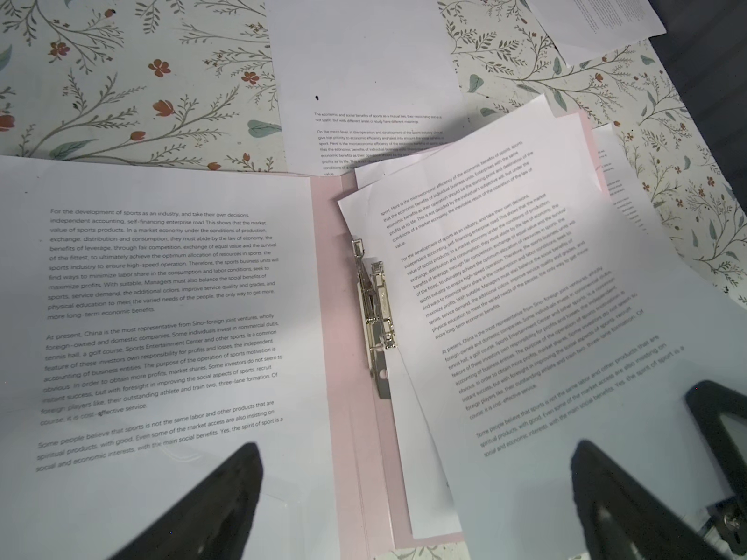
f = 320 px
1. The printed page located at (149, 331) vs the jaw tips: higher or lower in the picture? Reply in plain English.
The printed page located at (149, 331) is higher in the picture.
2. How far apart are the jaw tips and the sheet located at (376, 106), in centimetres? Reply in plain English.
The fingertips are 34.1 cm from the sheet located at (376, 106).
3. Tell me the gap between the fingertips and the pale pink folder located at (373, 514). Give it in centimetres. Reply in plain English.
Approximately 20.1 cm.
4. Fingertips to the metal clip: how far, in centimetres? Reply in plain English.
About 20.1 cm from the metal clip.
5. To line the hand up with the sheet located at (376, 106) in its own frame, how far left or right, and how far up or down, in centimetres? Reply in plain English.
The sideways and vertical offset from the gripper's axis to the sheet located at (376, 106) is 3.8 cm left and 9.3 cm up.
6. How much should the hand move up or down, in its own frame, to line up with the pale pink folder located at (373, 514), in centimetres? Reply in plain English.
The up/down offset of the pale pink folder located at (373, 514) from the tool axis, in gripper coordinates, is 18.0 cm down.
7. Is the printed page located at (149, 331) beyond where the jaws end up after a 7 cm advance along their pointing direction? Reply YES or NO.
YES.
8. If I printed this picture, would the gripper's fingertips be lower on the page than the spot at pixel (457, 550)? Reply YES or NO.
NO.
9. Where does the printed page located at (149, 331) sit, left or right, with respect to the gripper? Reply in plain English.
Left for the printed page located at (149, 331).
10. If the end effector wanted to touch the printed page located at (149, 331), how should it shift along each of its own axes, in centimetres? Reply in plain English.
Measured from the fingertips in gripper coordinates, the printed page located at (149, 331) lies 19.8 cm left, 5.1 cm down and 13.7 cm forward.
